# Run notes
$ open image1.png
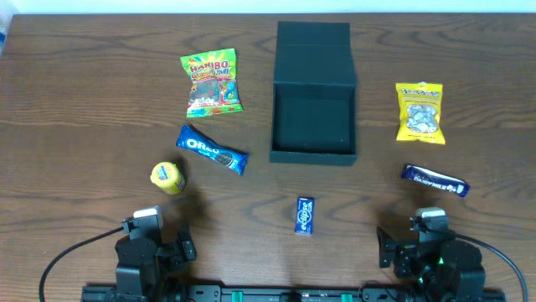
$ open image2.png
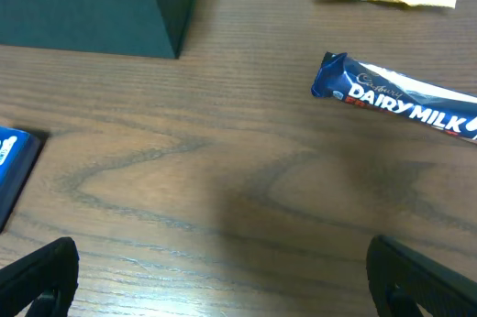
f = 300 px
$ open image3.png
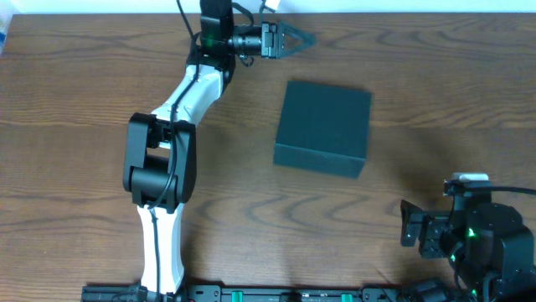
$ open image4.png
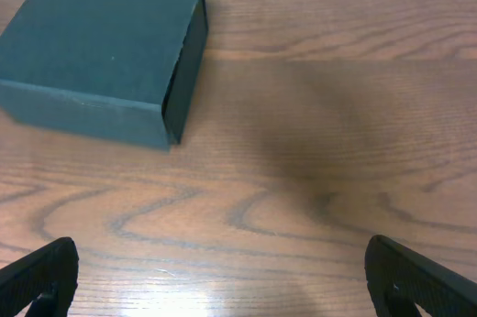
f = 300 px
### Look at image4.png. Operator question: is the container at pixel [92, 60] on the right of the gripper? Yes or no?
No

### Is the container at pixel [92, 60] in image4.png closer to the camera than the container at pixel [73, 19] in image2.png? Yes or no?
No

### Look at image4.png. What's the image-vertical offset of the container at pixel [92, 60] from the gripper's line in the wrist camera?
Up 2.9 centimetres

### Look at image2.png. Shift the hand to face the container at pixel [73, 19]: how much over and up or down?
Left 11.0 centimetres / up 6.9 centimetres

